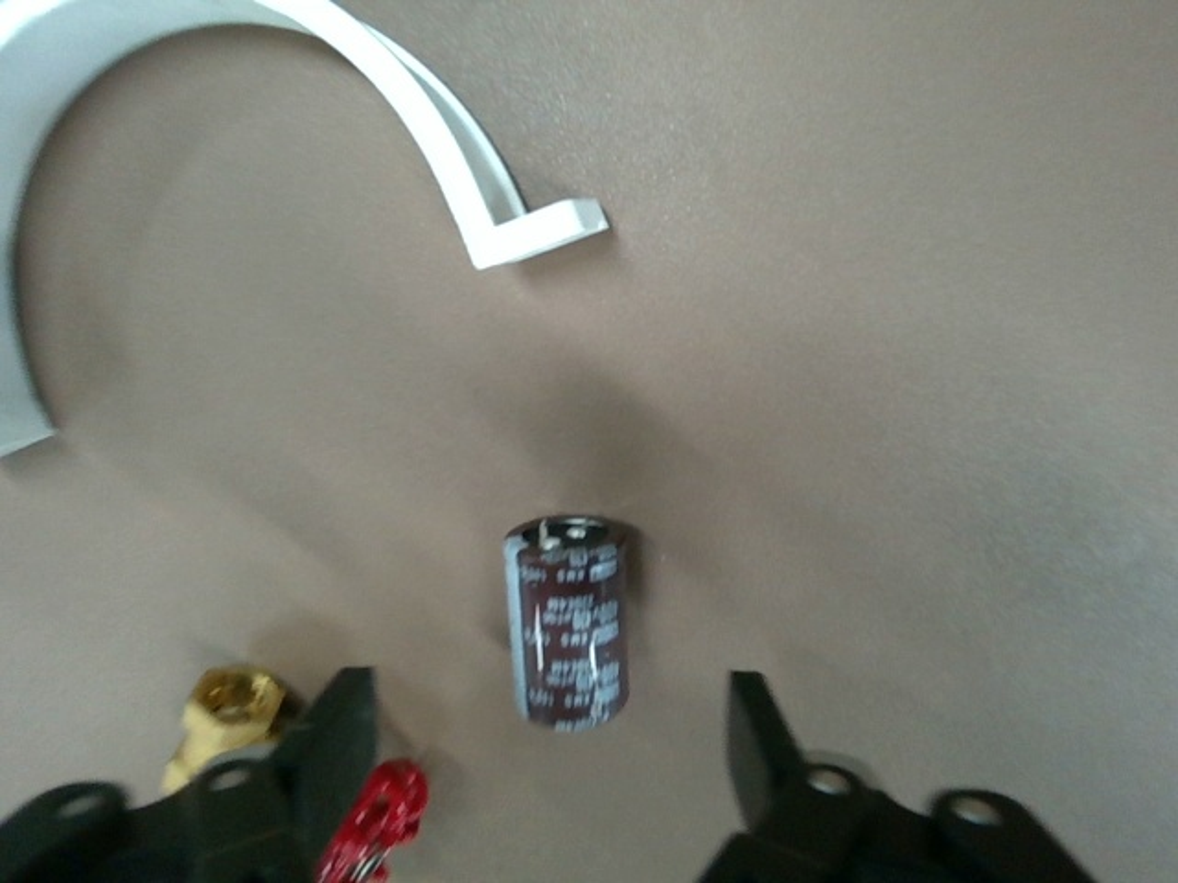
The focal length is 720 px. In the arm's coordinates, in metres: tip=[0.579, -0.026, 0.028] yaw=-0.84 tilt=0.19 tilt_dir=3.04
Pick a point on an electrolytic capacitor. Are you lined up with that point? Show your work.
Electrolytic capacitor: pixel (571, 620)
Where the gripper would land: (557, 698)
Offset right in the picture ≈ 0.005 m
Offset up in the picture ≈ 0.020 m
Picture right, in the arm's axes = (cos(yaw), sin(yaw)) = (cos(-0.84), sin(-0.84)) = (0.667, -0.745)
Picture up, in the arm's axes = (-sin(yaw), cos(yaw)) = (0.745, 0.667)
Move = offset right * picture right + offset up * picture up = 0.005 * (0.667, -0.745) + 0.020 * (0.745, 0.667) = (0.018, 0.010) m
New position = tip + move = (0.579, -0.026) + (0.018, 0.010) = (0.597, -0.016) m
Distance to move = sqrt(0.018^2 + 0.010^2) = 0.021 m
Lined up (within 0.02 m)? 0.021 >= 0.02, so no
